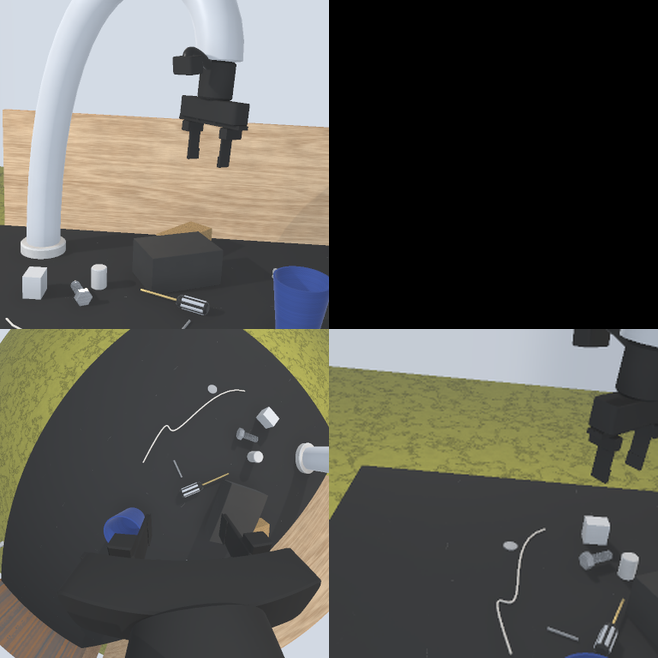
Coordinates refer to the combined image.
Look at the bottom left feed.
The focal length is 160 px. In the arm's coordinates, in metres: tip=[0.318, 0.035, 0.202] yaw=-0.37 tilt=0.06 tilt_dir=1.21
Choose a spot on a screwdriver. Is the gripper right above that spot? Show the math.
Screwdriver: at (196, 487)
Going straight down, the gripper lands at: (178, 480)
Gap right in the image ~ 0.039 m
Gap up in the image ~ -0.015 m
Image right, in the arm's axes = (cos(yaw), sin(yaw)) = (cos(-0.37), sin(-0.37)) = (0.932, -0.362)
Image up, in the arm's axes = (-sin(yaw), cos(yaw)) = (0.362, 0.932)
Move = gap right * image right + gap up * image up = 0.039 * (0.932, -0.362) + (-0.015) * (0.362, 0.932) = (0.031, -0.028) m
New position = tip + move = (0.318, 0.035) + (0.031, -0.028) = (0.349, 0.007) m
Distance to move = sqrt(0.031**2 + (-0.028)**2) = 0.042 m
Lined up (within 0.02 m)? 0.042 >= 0.02, so no
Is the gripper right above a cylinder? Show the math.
Cylinder: at (255, 456)
Going straight down, the gripper lands at: (178, 480)
Gap right in the image ~ 0.175 m
Gap up in the image ~ 0.059 m
Image right, in the arm's axes = (cos(yaw), sin(yaw)) = (cos(-0.37), sin(-0.37)) = (0.932, -0.362)
Image up, in the arm's axes = (-sin(yaw), cos(yaw)) = (0.362, 0.932)
Move = gap right * image right + gap up * image up = 0.175 * (0.932, -0.362) + 0.059 * (0.362, 0.932) = (0.184, -0.008) m
New position = tip + move = (0.318, 0.035) + (0.184, -0.008) = (0.502, 0.027) m
Distance to move = sqrt(0.184**2 + (-0.008)**2) = 0.184 m
Lined up (within 0.02 m)? 0.184 >= 0.02, so no
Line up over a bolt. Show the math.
Bolt: at (246, 436)
Going straight down, the gripper lands at: (178, 480)
Gap right in the image ~ 0.160 m
Gap up in the image ~ 0.106 m
Image right, in the arm's axes = (cos(yaw), sin(yaw)) = (cos(-0.37), sin(-0.37)) = (0.932, -0.362)
Image up, in the arm's axes = (-sin(yaw), cos(yaw)) = (0.362, 0.932)
Move = gap right * image right + gap up * image up = 0.160 * (0.932, -0.362) + 0.106 * (0.362, 0.932) = (0.187, 0.041) m
New position = tip + move = (0.318, 0.035) + (0.187, 0.041) = (0.505, 0.076) m
Distance to move = sqrt(0.187**2 + 0.041**2) = 0.191 m
Lined up before the move (within 0.02 m)? 0.191 >= 0.02, so no
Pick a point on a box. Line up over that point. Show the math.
Box: at (237, 509)
Going straight down, the gripper lands at: (178, 480)
Gap right in the image ~ 0.123 m
Gap up in the image ~ -0.053 m
Image right, in the arm's axes = (cos(yaw), sin(yaw)) = (cos(-0.37), sin(-0.37)) = (0.932, -0.362)
Image up, in the arm's axes = (-sin(yaw), cos(yaw)) = (0.362, 0.932)
Move = gap right * image right + gap up * image up = 0.123 * (0.932, -0.362) + (-0.053) * (0.362, 0.932) = (0.095, -0.094) m
New position = tip + move = (0.318, 0.035) + (0.095, -0.094) = (0.413, -0.059) m
Distance to move = sqrt(0.095**2 + (-0.094)**2) = 0.134 m
Lined up before the move (within 0.02 m)? 0.134 >= 0.02, so no
